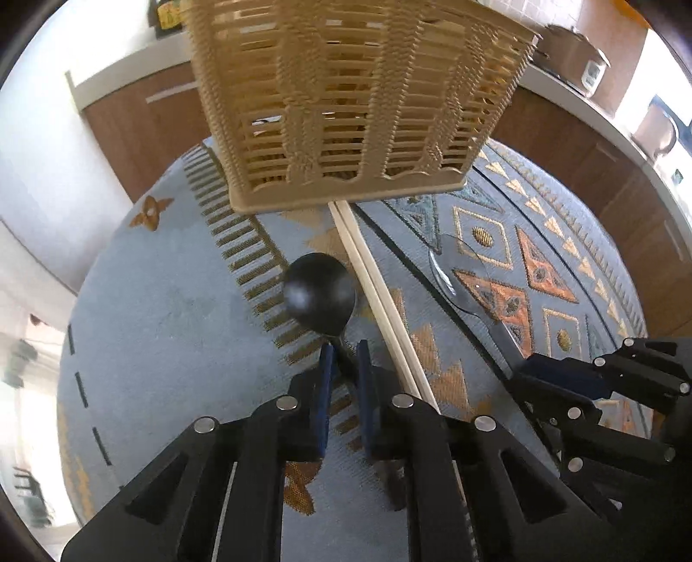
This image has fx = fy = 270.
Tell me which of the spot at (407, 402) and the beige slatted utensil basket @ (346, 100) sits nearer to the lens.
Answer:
spot at (407, 402)
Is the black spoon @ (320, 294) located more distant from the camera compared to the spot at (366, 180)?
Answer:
No
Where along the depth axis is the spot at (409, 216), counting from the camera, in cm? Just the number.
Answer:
17.6
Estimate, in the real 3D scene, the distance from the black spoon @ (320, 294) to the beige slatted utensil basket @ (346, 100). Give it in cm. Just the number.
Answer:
9.6
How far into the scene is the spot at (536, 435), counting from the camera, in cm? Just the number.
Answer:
11.6
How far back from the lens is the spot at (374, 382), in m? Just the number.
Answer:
0.092
